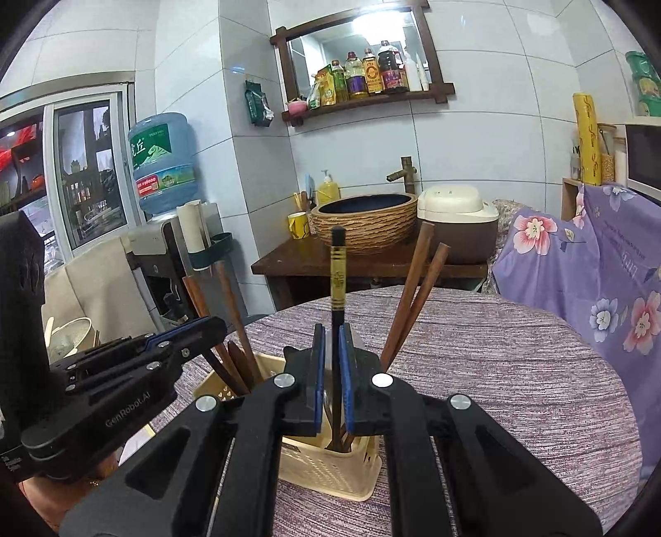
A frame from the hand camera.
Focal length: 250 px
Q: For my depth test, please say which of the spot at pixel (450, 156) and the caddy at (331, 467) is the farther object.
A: The spot at pixel (450, 156).
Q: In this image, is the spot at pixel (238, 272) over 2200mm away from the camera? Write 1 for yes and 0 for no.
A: 0
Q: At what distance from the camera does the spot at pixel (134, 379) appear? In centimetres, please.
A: 7.0cm.
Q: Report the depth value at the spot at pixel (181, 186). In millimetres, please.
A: 797mm.
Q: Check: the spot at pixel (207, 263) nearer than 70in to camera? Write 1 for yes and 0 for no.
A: 1
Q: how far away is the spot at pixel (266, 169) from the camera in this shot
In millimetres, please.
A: 987mm.
